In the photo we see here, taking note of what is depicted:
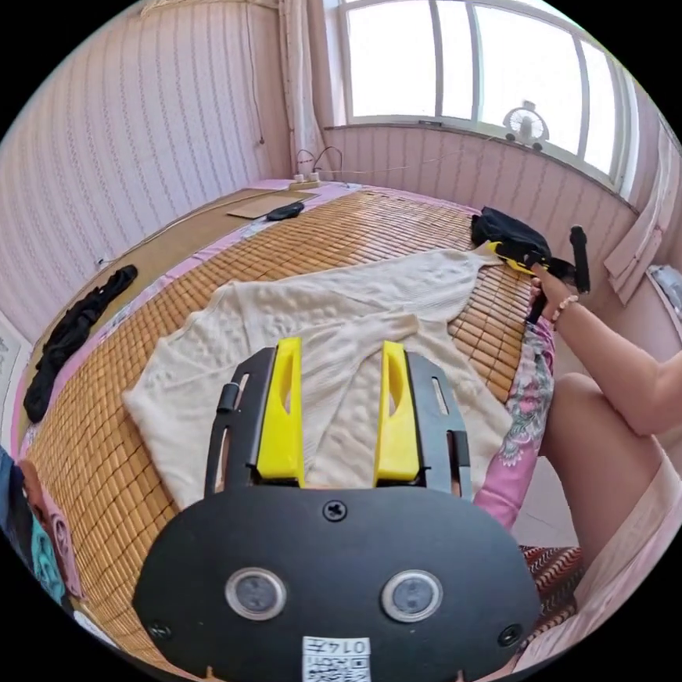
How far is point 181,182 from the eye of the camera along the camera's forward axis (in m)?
1.106

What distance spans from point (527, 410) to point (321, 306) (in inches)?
15.91

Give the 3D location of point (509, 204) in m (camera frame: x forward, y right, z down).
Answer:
(1.027, 1.115, -0.901)

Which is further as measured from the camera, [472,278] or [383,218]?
[383,218]

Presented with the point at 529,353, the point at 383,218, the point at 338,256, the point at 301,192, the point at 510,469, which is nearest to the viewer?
the point at 510,469

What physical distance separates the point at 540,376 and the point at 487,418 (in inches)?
6.84

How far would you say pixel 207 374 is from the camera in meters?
0.344

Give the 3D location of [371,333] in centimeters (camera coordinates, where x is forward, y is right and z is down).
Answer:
(36.3, 5.1, -1.2)

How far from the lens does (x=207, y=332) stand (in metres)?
0.406

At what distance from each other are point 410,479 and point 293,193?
138.3 centimetres

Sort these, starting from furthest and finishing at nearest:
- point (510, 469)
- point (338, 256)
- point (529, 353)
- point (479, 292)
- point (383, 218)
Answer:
point (383, 218) > point (338, 256) > point (479, 292) > point (529, 353) > point (510, 469)

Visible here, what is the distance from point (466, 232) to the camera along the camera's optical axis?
64.0cm

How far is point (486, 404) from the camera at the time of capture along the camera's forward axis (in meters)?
0.259

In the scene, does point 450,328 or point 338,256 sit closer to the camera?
point 450,328

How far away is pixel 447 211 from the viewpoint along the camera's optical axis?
774 millimetres

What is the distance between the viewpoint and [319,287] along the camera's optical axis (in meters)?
0.441

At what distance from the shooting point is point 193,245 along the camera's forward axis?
77.1 centimetres

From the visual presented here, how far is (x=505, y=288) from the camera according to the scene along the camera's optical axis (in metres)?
0.440

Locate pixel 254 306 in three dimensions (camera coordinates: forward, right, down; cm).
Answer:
(43.7, -18.1, -7.0)

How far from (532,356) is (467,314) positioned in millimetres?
155

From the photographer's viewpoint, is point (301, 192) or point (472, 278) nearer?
point (472, 278)

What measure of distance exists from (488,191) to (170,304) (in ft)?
5.900

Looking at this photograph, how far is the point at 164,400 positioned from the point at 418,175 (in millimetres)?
1861
